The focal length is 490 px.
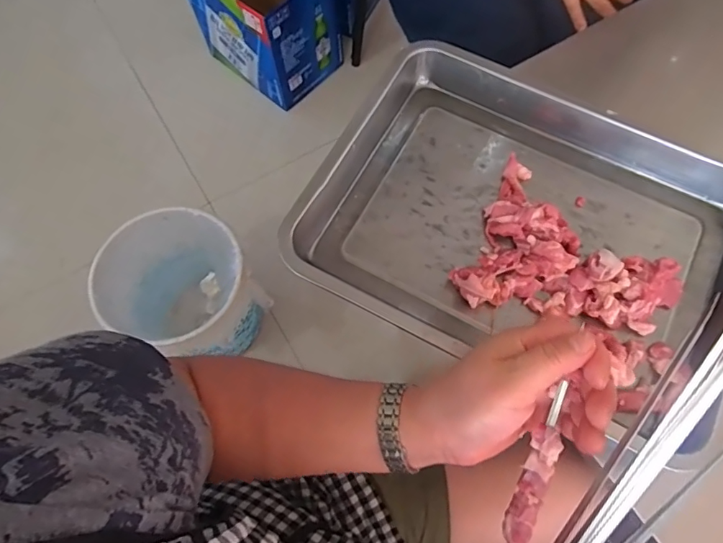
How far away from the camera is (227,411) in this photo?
33.0cm

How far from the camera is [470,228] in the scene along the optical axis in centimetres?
46.6

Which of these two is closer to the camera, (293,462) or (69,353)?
(69,353)

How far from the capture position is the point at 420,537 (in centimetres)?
44.8

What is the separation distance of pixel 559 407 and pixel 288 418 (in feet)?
0.57

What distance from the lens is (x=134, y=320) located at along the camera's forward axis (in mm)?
904

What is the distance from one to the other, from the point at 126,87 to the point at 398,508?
1231 mm

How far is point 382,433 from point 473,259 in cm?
21.1

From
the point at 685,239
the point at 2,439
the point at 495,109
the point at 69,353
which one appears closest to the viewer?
the point at 2,439

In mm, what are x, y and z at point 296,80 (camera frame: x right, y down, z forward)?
(-152, -452, 1157)

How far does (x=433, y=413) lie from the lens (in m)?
0.29

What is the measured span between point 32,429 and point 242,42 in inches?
42.84

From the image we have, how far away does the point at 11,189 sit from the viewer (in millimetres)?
1207

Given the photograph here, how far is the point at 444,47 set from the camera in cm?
49.6

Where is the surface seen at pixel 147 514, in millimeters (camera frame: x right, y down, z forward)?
(-85, 96, 196)

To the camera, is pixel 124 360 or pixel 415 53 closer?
pixel 124 360

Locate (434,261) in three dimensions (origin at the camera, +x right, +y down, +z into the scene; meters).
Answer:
(0.070, -0.009, 0.454)

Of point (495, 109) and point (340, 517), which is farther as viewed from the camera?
point (495, 109)

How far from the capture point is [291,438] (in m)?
0.33

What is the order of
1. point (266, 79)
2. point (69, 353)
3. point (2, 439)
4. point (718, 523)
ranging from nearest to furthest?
point (2, 439) → point (69, 353) → point (718, 523) → point (266, 79)

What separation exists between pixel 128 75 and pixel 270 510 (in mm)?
1201

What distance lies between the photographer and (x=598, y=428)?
0.27 m

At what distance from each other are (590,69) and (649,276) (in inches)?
13.42
